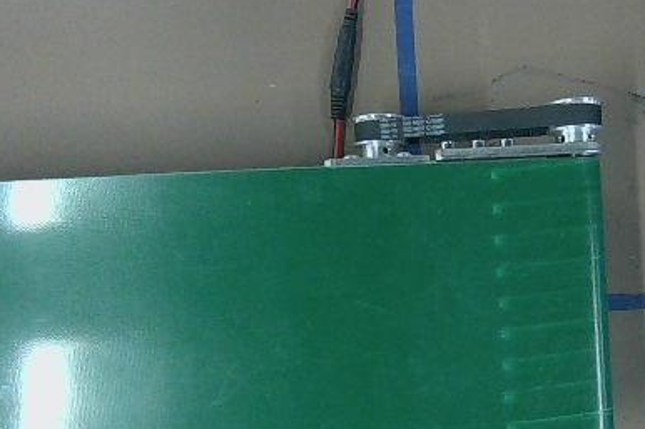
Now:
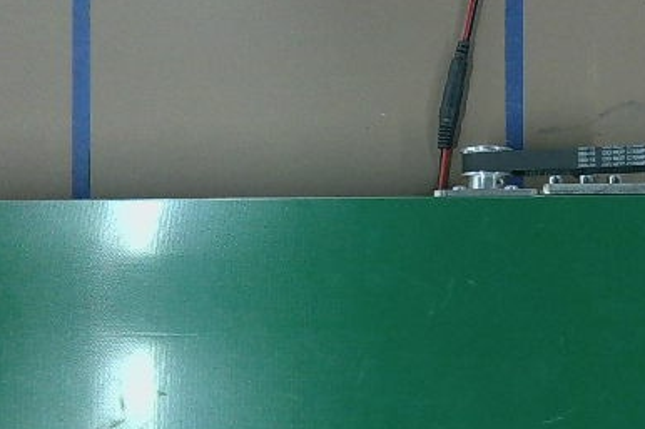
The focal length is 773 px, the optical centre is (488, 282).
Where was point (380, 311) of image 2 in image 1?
[275, 286]
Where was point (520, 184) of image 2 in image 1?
[413, 151]
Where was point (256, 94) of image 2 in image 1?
[137, 68]
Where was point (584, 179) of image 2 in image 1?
[476, 143]
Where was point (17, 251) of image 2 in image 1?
out of view
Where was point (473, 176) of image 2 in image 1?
[367, 144]
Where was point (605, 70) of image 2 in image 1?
[497, 36]
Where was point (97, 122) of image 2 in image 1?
out of view
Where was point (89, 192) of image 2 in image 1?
out of view
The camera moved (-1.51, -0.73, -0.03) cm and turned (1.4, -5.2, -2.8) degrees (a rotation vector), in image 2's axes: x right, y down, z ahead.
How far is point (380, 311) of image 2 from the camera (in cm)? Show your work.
Same point in image 1: (275, 286)
Lens distortion: small
Without the rotation = (275, 286) rotated by (-1.4, 5.2, 2.8) degrees = (348, 296)
Disparity in x = 348 - 380 = -32 px
Pixels from centre = 348 - 488 = -140 px
Depth = (focal length * move right - pixels from centre * move ahead) / disparity = (773 * (-1.51) - (-140) * (-0.03)) / (-32) = (-1167.23 - 4.2) / (-32) = -1171.43 / (-32) = 36.6 cm
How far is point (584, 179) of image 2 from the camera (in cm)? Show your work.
Same point in image 1: (476, 143)
Lens distortion: small
Without the rotation = (476, 143) rotated by (-1.4, 5.2, 2.8) degrees = (552, 163)
Disparity in x = 552 - 584 = -32 px
Pixels from centre = 552 - 488 = 64 px
Depth = (focal length * move right - pixels from centre * move ahead) / disparity = (773 * (-1.51) - 64 * (-0.03)) / (-32) = (-1167.23 - (-1.92)) / (-32) = -1165.31 / (-32) = 36.4 cm
